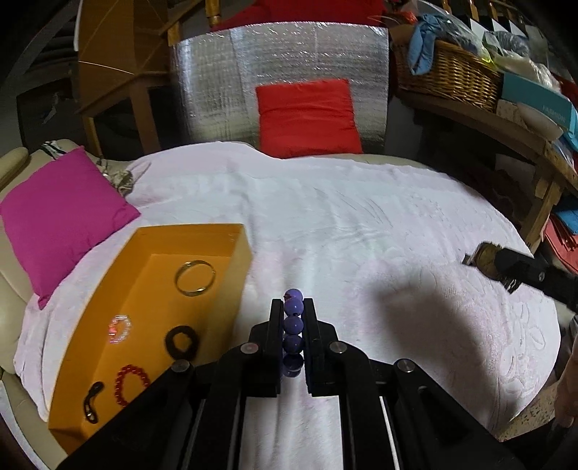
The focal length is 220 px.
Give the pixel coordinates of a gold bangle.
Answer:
(195,277)

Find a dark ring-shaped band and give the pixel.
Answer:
[182,342]

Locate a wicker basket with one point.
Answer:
[452, 76]

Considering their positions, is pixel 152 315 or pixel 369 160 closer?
pixel 152 315

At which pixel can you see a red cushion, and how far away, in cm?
[307,118], 75.9 cm

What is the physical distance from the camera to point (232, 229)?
0.941 feet

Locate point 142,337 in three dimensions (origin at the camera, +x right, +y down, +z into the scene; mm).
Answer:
(-191, 117, 228)

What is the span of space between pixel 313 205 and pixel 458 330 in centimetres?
33.0

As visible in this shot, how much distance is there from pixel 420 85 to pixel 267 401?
917 millimetres

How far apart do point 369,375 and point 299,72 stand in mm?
1076

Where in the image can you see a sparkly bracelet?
(120,328)

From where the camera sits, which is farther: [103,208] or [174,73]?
[174,73]

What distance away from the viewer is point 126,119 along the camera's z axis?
0.662 m

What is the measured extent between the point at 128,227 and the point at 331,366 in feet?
1.901

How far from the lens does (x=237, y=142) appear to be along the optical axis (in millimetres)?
672

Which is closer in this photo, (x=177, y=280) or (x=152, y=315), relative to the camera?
(x=152, y=315)

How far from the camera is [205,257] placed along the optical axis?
12.92 inches

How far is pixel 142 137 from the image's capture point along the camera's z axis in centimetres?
72.9

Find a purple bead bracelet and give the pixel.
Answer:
(293, 327)

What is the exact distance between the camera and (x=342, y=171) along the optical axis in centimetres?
54.3

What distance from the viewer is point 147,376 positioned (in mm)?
188

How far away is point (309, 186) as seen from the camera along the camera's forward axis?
1.599 feet

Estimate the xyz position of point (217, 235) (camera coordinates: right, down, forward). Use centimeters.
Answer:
(-9.8, -1.8, 29.8)
